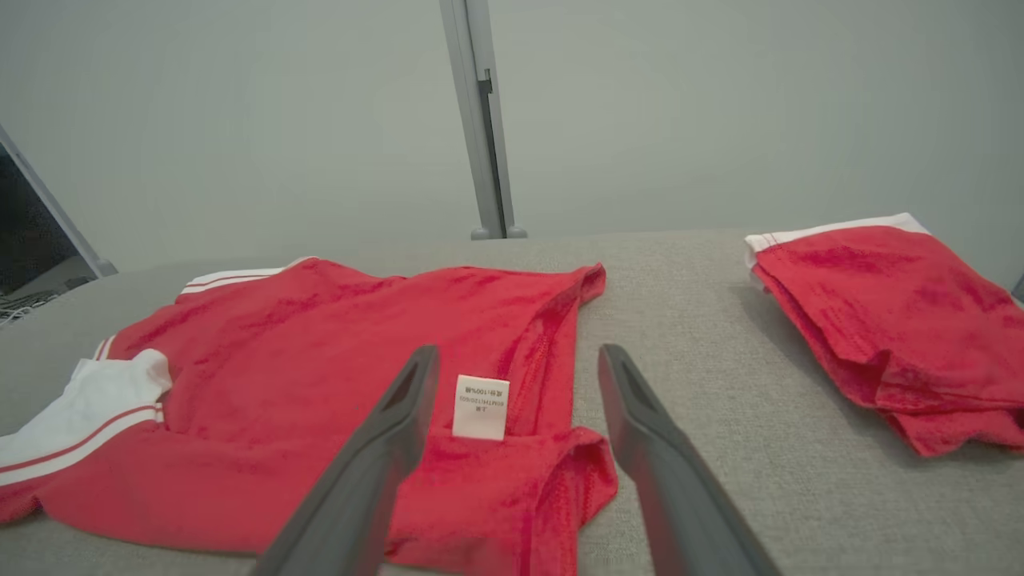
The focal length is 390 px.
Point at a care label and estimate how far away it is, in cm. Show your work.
Position in the image: (480, 406)
Edge pixels: (477, 439), (483, 377)
Span in pixels = √((483 − 477)² + (439 − 377)²) = 62 px
True span ≈ 3.2 cm
Distance = focal length × true span ÷ span in pixels = 390 × 3.2 ÷ 62 = 20.1 cm
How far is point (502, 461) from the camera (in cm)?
18.9
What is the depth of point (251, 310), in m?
0.33
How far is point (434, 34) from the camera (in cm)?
60.6
